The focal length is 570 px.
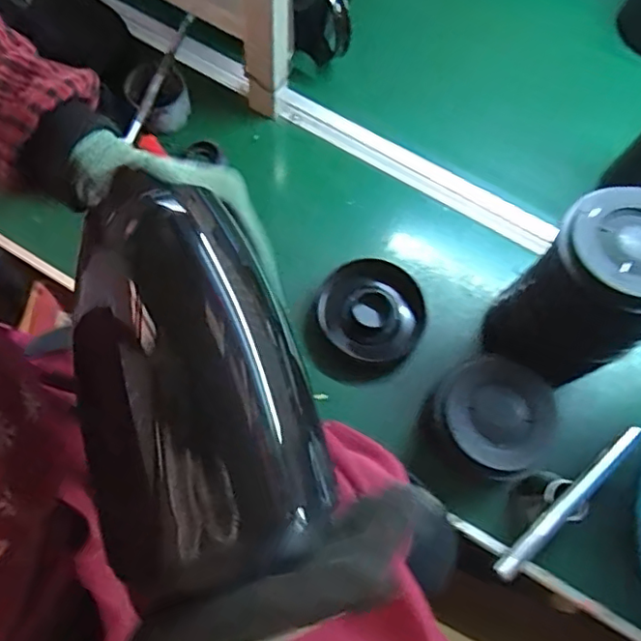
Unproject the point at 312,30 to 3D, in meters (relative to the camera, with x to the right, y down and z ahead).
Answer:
(-0.010, -0.381, 0.750)

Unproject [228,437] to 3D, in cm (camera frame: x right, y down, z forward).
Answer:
(-4.9, 6.2, 30.5)

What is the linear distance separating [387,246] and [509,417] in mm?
243

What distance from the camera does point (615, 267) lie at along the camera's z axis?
47.9 centimetres

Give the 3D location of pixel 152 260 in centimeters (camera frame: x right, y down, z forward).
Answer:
(-9.0, -3.2, 30.7)

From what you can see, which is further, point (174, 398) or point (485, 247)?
point (485, 247)

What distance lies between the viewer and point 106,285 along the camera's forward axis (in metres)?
0.309

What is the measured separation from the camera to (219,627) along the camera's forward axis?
0.256 meters

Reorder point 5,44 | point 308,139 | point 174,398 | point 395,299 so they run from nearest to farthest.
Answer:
point 174,398 < point 5,44 < point 395,299 < point 308,139

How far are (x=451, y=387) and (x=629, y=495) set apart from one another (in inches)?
8.94

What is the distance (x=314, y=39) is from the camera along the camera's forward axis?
0.759 m

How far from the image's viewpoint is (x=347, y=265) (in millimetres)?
672

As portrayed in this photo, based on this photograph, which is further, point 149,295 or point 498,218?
point 498,218

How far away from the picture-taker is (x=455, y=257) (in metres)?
0.695

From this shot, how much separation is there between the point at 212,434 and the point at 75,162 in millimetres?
184

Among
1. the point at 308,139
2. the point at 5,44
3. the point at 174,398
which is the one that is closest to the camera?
the point at 174,398

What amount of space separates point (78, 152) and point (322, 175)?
1.371 ft

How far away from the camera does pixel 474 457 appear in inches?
21.68

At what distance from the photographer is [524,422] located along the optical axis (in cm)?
57.4

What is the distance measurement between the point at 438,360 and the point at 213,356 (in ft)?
1.298

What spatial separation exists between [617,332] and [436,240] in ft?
0.837

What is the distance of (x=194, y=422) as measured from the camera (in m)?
0.308

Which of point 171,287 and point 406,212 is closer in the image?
point 171,287
